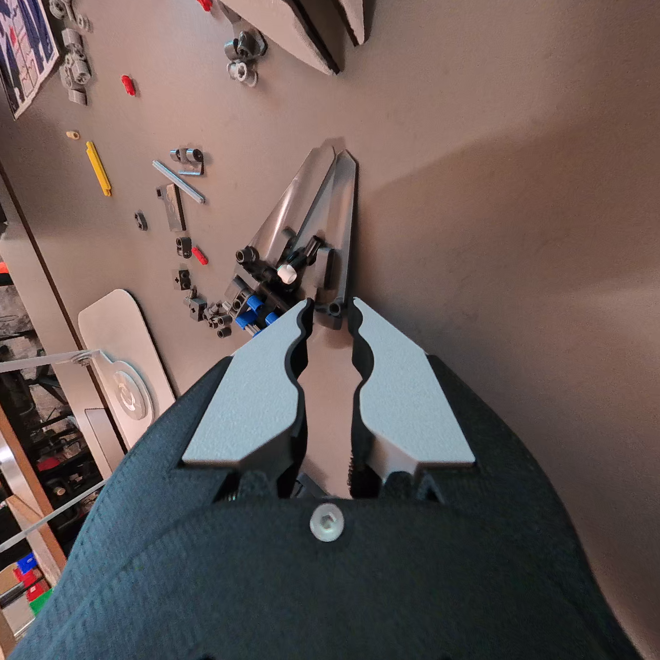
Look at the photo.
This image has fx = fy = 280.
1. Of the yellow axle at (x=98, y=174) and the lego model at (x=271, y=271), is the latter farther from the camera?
no
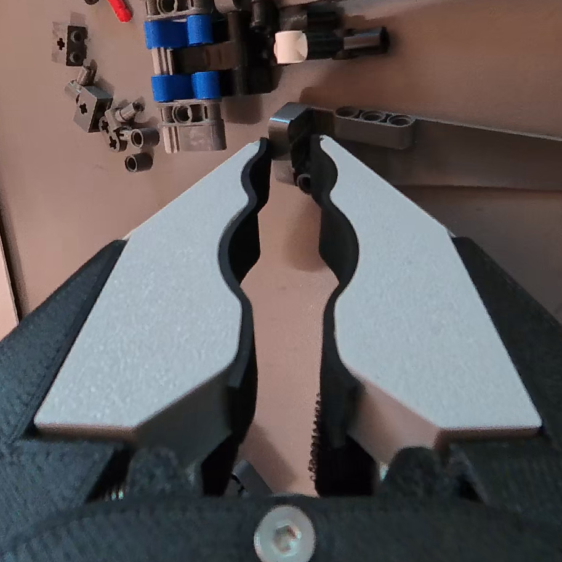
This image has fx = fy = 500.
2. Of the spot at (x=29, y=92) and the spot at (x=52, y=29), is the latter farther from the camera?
no
